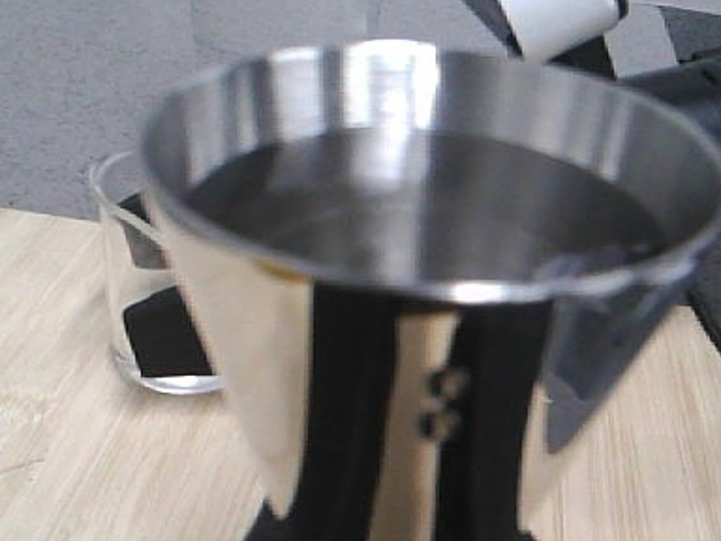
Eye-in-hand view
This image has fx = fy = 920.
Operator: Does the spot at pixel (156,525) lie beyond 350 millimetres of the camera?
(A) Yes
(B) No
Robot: (B)
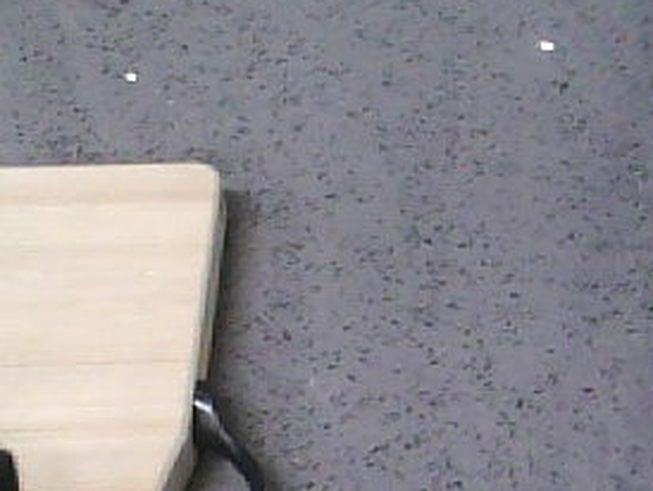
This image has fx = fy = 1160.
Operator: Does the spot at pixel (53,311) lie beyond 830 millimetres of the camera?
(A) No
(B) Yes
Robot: (A)
